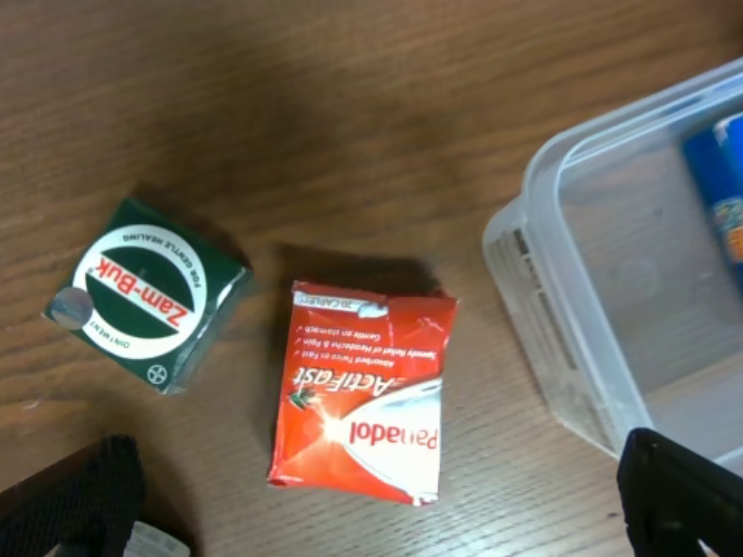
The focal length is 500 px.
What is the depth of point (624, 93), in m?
0.255
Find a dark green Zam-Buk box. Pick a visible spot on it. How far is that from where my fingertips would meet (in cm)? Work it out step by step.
Where the fingertips would meet: pixel (363, 458), depth ≈ 9.5 cm
Dark green Zam-Buk box: pixel (150, 293), depth ≈ 20.8 cm
Ahead = object depth − fingertip depth = 20.8 − 9.5 = 11.3 cm
Right of the fingertips ≈ -9.0 cm
Down from the fingertips ≈ -2.8 cm
Total distance = √(ahead² + right² + down²) = √(11.3² + (-9.0)² + (-2.8)²) = 14.7 cm
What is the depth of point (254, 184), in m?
0.242
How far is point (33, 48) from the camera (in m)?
0.240
